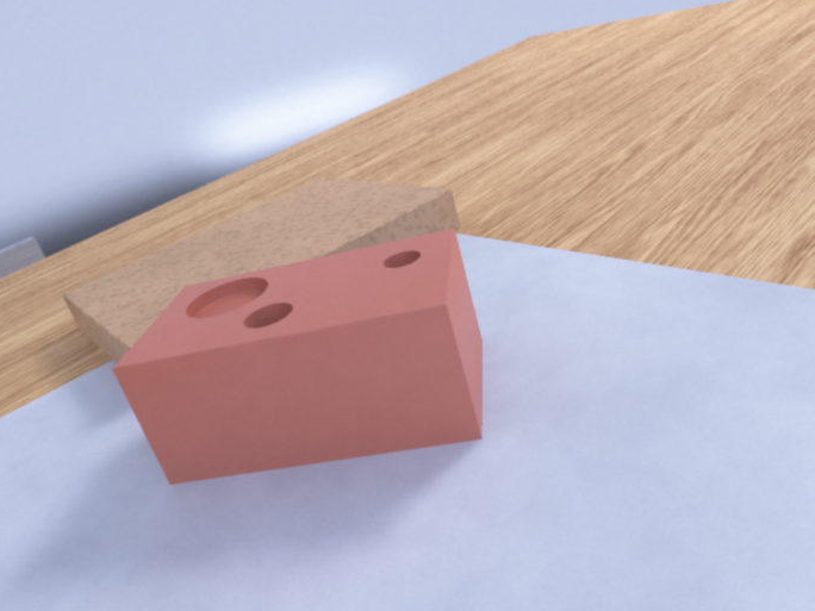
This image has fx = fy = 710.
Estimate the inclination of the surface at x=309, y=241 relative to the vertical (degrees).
90
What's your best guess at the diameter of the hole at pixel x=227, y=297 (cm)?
3.3
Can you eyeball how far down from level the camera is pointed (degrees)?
25
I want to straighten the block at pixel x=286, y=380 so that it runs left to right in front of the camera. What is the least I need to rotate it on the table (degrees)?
6
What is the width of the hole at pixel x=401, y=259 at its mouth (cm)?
1.4
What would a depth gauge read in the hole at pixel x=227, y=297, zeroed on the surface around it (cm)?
0.5
